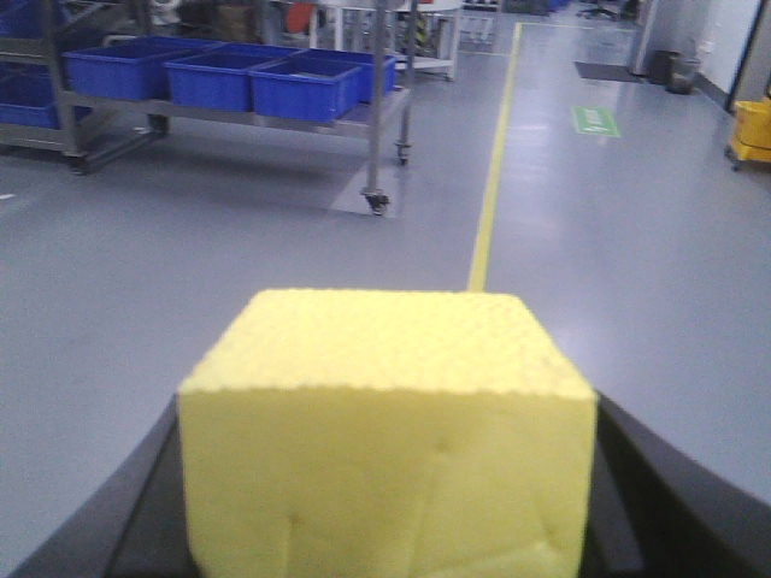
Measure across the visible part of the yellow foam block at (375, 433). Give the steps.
True size ≈ 5.3 cm
Endpoints: (181, 433), (594, 433)
Apparent size = 594 − 181 = 413 px
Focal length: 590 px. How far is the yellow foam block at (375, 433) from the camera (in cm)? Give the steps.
Depth = focal length × true size / apparent size = 590 × 5.3 / 413 = 7.6 cm
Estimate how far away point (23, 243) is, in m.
2.260
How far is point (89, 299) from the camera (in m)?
1.920
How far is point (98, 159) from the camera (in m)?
2.888
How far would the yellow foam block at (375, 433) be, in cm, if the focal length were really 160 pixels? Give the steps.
Depth = focal length × true size / apparent size = 160 × 5.3 / 413 = 2.1 cm
